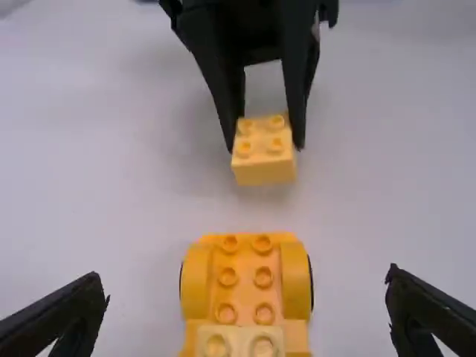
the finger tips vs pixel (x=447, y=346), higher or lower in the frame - higher
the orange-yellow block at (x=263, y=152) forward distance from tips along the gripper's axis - 3 inches
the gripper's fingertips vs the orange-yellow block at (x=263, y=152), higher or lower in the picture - lower
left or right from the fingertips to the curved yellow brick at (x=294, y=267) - right
